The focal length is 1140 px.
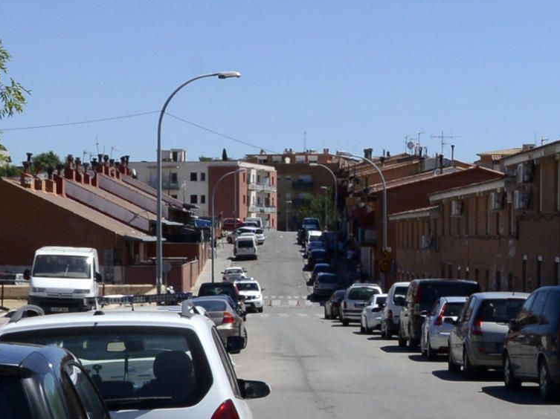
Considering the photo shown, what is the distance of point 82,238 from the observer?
2688 inches

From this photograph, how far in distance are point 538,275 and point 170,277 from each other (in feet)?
98.8

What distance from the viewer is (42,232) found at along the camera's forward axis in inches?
2687

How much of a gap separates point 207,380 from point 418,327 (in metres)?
23.6

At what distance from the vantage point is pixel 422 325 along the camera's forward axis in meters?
29.7

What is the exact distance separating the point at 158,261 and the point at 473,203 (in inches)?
773

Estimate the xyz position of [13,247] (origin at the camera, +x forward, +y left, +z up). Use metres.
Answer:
(68.90, 16.01, -2.30)

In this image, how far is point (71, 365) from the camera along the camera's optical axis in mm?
4964

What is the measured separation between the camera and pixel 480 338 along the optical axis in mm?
21067

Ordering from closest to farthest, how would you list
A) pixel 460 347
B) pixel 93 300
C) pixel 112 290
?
1. pixel 460 347
2. pixel 93 300
3. pixel 112 290

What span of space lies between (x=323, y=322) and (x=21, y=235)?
83.1 feet

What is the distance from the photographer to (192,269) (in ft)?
244

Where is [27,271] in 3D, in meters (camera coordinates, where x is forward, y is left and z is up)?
(39.21, 8.65, -2.13)

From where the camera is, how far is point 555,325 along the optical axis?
1681 centimetres

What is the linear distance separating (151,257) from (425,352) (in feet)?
174

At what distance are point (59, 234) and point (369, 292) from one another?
26.4 meters

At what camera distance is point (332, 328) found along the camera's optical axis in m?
44.8

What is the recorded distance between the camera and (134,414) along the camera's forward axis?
6.72 m

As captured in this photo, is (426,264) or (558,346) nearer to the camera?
(558,346)

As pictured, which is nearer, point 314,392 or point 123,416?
point 123,416

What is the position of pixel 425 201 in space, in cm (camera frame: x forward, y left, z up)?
(7860, -1001, 54)

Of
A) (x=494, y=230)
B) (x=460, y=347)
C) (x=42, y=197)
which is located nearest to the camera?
(x=460, y=347)

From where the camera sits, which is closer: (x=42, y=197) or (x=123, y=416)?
(x=123, y=416)
